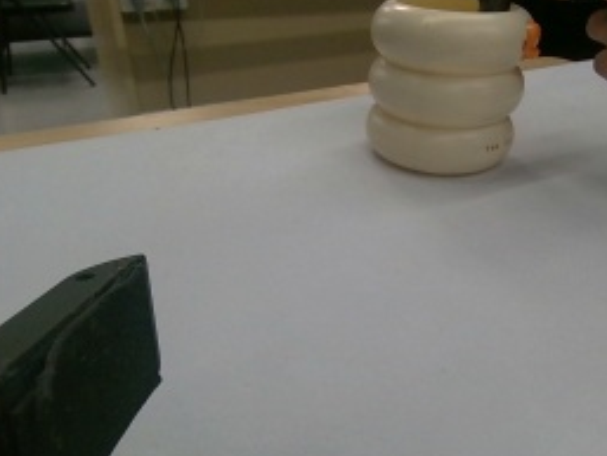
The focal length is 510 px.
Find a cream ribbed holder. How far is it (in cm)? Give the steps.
Pixel: (447, 79)
Edge pixels: (370, 79), (523, 89)
Span in the image = sqrt((523 - 370)^2 + (89 - 79)^2) = 153 px
Real span ≈ 9.8 cm
Distance = focal length * real span / span in the image = 510 * 9.8 / 153 = 32.7 cm
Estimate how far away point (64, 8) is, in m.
2.602
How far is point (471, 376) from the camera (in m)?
0.196
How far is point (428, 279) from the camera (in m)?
0.246
